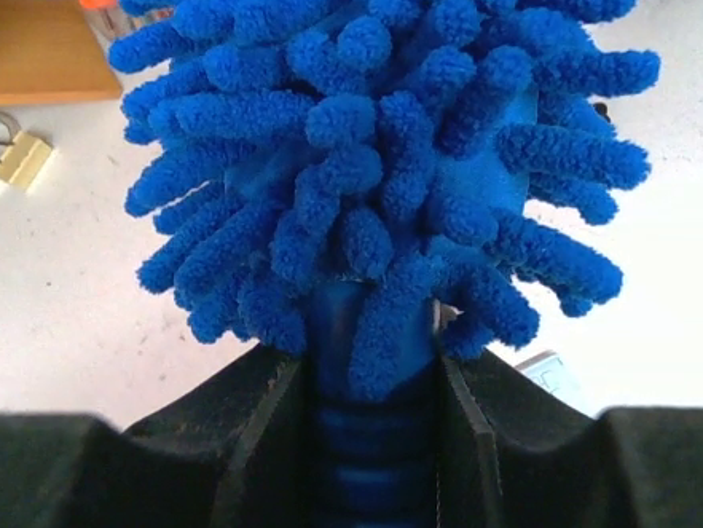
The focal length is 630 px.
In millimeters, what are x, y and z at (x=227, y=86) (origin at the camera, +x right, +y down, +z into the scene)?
(-21, -30, 105)

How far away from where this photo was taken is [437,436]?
0.109 meters

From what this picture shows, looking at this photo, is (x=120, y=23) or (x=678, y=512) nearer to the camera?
(x=678, y=512)

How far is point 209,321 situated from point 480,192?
5.5cm

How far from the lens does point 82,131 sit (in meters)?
0.621

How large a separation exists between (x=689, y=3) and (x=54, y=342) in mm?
606

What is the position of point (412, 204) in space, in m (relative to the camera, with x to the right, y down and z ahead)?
(0.010, -0.009, 0.100)

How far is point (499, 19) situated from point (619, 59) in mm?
20

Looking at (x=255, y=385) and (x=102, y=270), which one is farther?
(x=102, y=270)

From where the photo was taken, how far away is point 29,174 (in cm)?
61.1

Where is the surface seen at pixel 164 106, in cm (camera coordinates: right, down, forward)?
(-3.3, -2.8, 11.3)

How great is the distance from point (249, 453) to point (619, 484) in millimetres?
36

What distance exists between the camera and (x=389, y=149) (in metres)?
0.100

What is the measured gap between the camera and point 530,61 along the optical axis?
95 mm

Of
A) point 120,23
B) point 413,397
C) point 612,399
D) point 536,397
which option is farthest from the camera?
point 120,23

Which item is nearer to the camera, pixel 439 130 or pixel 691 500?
pixel 691 500

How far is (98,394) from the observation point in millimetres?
524

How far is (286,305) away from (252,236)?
0.013 metres

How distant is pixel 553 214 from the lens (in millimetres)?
466

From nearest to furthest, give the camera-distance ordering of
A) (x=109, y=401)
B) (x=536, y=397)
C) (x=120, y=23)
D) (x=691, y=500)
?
(x=691, y=500) < (x=536, y=397) < (x=109, y=401) < (x=120, y=23)

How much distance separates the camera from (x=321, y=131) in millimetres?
96

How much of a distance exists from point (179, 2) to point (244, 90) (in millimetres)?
24

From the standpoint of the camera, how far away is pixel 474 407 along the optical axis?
83mm
